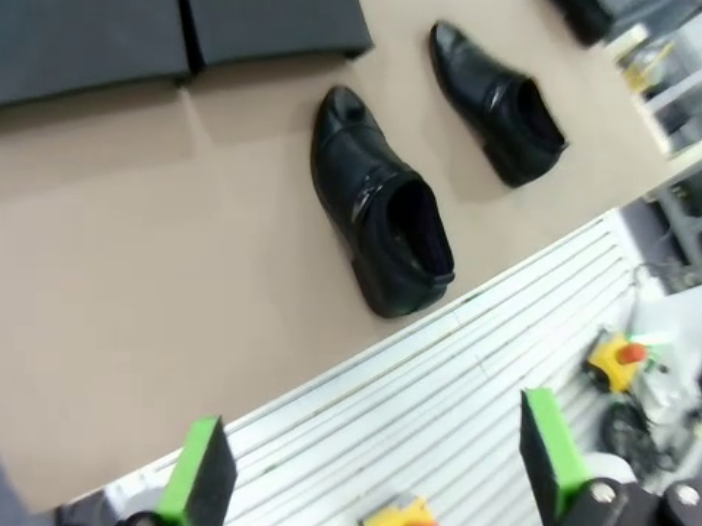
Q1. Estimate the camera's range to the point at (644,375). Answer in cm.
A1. Approx. 86.4 centimeters.

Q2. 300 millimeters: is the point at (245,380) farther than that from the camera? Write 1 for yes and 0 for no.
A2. 1

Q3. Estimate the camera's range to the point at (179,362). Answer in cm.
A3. Approx. 45.7 centimeters.

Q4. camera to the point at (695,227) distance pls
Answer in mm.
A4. Approx. 2254 millimeters.

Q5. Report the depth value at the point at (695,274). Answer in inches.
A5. Approx. 92.1 inches.

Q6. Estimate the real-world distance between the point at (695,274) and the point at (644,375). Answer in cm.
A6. Approx. 192.6 centimeters.

